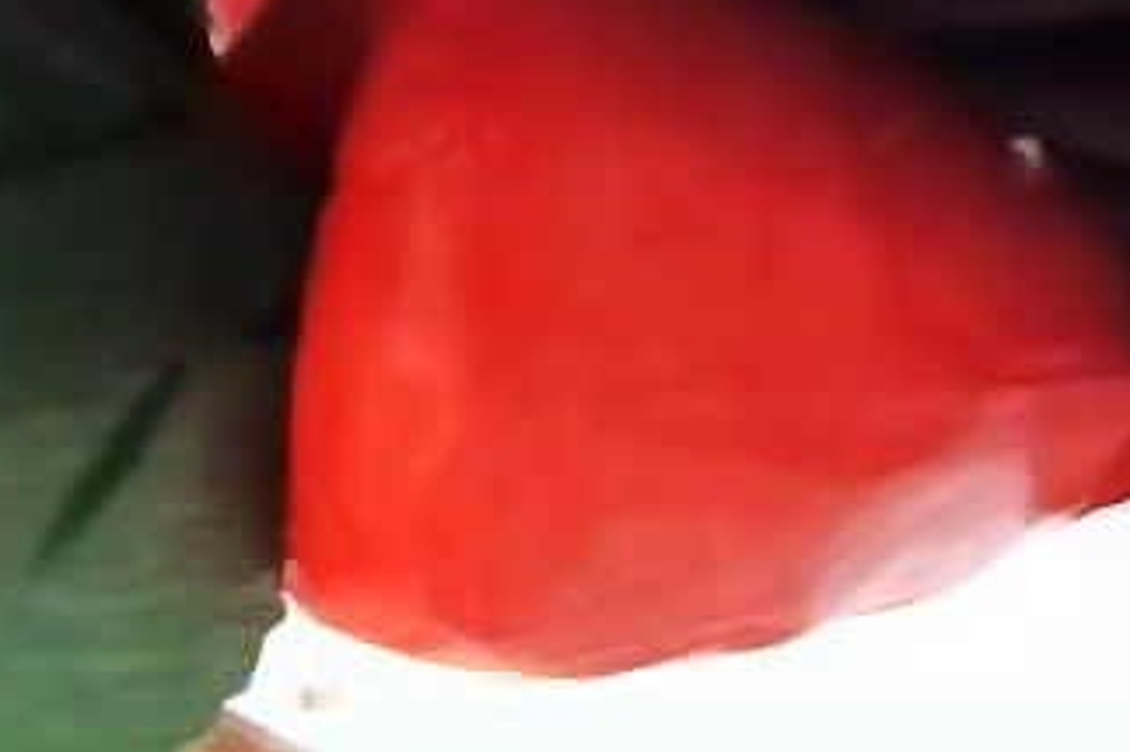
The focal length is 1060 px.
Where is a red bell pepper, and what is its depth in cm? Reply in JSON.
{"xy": [697, 288], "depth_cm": 7.5}
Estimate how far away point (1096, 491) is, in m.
0.093
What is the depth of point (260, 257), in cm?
8.1
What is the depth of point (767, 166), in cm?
7.3
